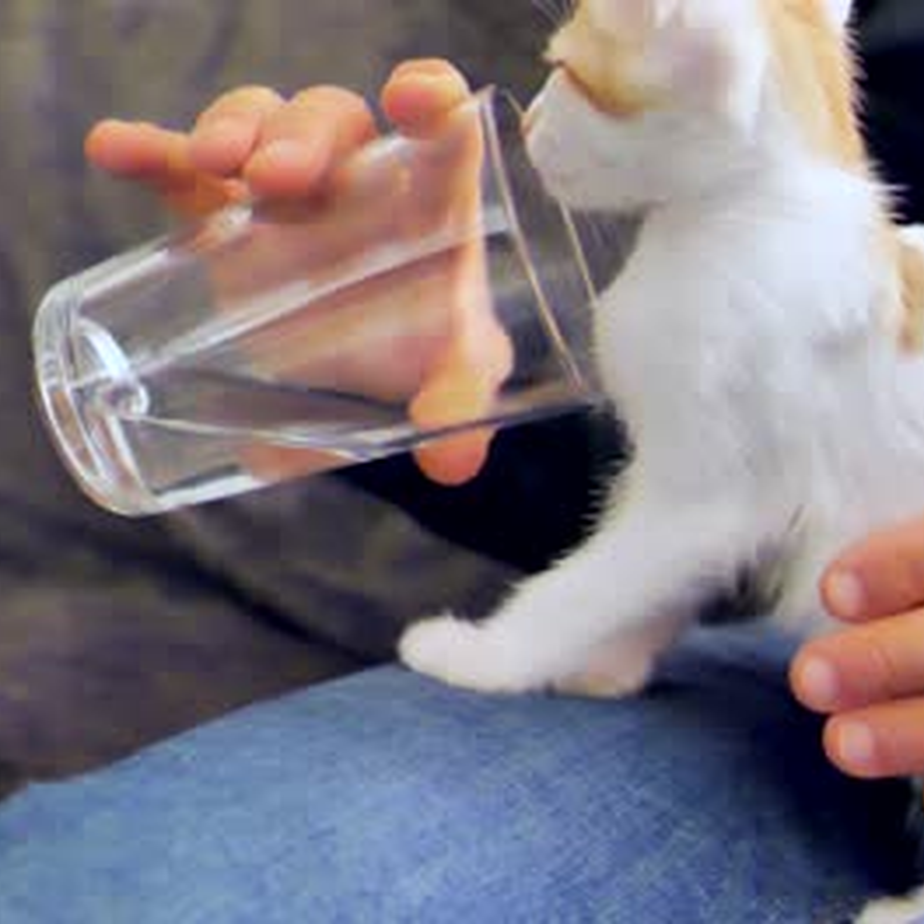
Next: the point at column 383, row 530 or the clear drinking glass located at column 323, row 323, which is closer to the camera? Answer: The clear drinking glass located at column 323, row 323
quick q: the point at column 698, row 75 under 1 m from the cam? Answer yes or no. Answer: Yes
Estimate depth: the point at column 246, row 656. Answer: 62.9 cm
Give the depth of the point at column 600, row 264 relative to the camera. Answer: 53.9 cm
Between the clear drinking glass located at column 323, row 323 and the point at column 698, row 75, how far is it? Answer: 10.8 cm
